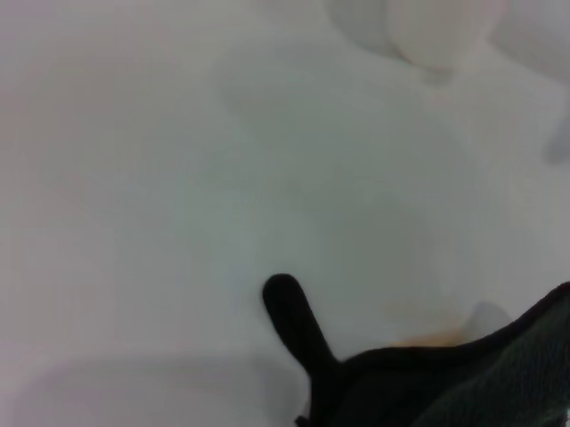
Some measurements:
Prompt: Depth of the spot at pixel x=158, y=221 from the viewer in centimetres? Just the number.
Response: 23.8

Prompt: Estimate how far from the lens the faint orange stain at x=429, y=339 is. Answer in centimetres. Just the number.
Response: 22.4

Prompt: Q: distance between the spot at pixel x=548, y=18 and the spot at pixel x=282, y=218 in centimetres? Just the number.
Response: 19.8

